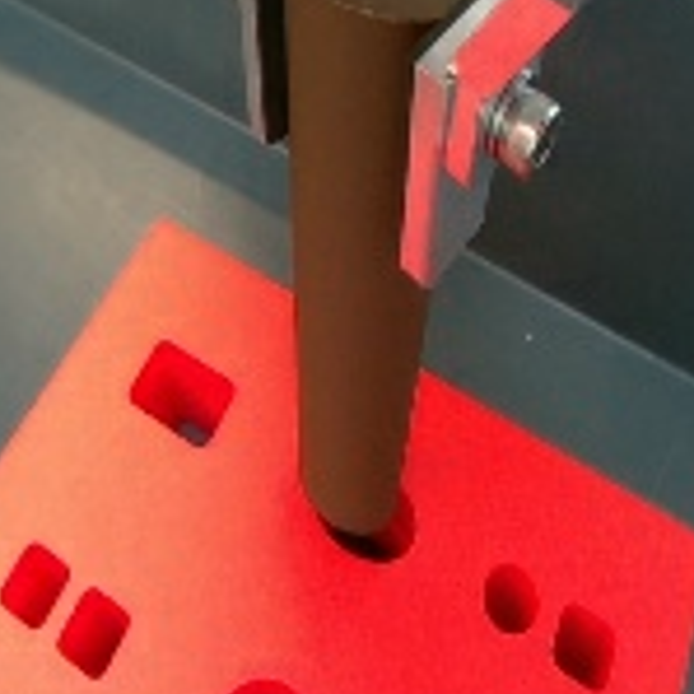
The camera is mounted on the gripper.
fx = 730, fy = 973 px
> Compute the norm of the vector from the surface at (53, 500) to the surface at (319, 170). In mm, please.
Close to 157 mm.
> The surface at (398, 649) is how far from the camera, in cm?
It's 23.3 cm away.
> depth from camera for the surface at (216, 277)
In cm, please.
It's roughly 29.1 cm from the lens.
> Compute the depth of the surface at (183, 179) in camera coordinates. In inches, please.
Estimated at 14.9 in.
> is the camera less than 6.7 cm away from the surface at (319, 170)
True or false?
false
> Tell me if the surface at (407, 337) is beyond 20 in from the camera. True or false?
false
